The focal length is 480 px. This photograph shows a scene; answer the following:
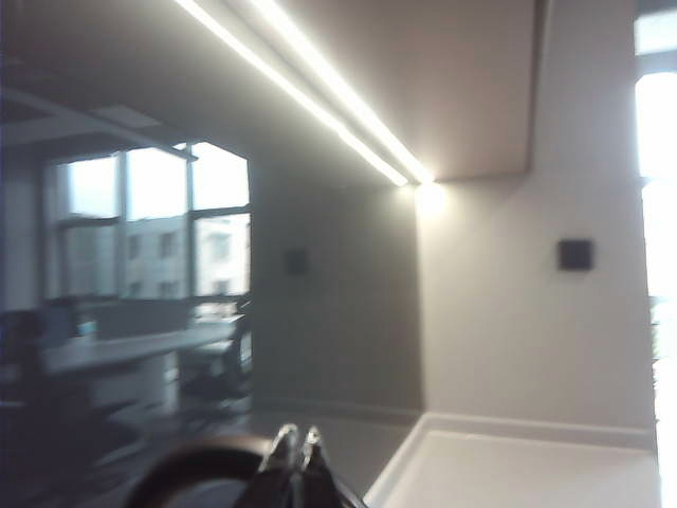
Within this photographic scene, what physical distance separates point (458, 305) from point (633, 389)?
1.579ft

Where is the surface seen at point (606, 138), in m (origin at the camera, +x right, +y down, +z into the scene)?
(0.664, -0.301, 1.238)

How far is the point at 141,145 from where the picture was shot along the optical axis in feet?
1.429

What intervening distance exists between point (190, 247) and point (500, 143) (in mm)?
768

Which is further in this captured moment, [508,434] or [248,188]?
[508,434]

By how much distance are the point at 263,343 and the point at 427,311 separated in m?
0.874

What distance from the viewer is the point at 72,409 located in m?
0.357

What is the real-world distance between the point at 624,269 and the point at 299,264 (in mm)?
942

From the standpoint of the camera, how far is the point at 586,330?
127.2 centimetres

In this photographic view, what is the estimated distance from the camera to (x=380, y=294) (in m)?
1.062

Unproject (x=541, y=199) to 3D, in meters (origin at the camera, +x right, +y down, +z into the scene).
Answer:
(0.523, -0.151, 1.303)

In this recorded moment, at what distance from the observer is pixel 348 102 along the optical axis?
762 millimetres

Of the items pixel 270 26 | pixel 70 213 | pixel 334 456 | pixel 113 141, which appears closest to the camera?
pixel 70 213

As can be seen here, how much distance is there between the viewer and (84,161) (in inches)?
14.86

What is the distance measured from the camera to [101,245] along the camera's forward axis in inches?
15.24

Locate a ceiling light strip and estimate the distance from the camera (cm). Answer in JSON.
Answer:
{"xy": [341, 92], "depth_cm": 72.2}

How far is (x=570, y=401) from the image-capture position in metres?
1.286

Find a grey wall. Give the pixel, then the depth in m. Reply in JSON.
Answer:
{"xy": [497, 307], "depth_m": 1.348}

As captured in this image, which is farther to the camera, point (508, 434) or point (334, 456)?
point (508, 434)
